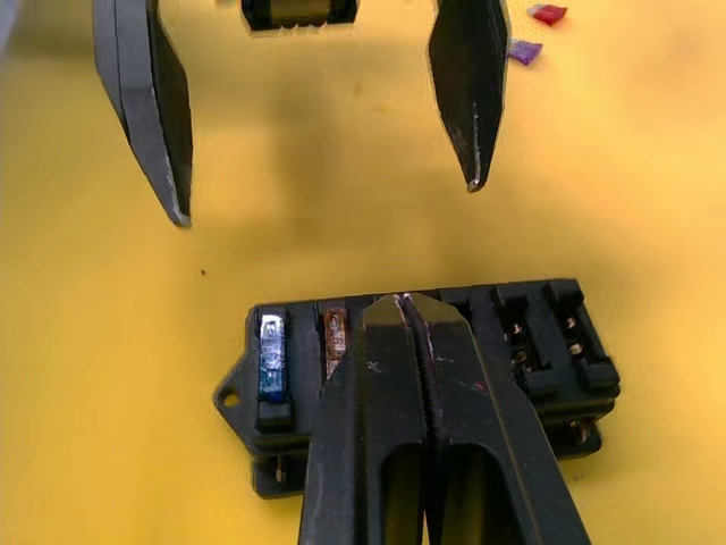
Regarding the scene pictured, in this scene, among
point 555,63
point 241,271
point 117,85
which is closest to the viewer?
point 117,85

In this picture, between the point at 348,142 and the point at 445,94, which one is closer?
the point at 445,94

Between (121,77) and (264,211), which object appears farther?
(264,211)

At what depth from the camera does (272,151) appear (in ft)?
0.589

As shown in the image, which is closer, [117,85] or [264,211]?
[117,85]

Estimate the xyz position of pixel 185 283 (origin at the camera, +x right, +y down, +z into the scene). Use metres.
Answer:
(-0.056, 0.004, 0.142)

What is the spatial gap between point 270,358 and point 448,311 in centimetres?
5.1

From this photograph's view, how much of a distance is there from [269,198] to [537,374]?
4.27 inches

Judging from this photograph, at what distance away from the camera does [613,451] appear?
0.406ft

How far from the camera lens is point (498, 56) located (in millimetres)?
112

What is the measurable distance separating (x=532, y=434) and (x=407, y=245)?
0.334 feet

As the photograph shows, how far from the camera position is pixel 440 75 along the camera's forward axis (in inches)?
5.14

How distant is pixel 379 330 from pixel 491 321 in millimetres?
58

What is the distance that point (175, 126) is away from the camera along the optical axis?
108mm

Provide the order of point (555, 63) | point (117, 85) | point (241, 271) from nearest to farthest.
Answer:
point (117, 85) < point (241, 271) < point (555, 63)

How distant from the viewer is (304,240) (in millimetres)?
156

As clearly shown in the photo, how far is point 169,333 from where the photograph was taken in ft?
0.433

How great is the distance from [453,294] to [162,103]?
0.289ft

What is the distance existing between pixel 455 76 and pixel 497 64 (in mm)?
13

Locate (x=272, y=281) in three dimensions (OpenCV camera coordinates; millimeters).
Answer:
(-29, 3, 145)

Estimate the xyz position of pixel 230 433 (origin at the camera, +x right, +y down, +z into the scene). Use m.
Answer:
(-0.035, 0.043, 0.118)

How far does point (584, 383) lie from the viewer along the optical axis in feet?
0.362

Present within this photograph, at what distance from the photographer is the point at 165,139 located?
102 mm
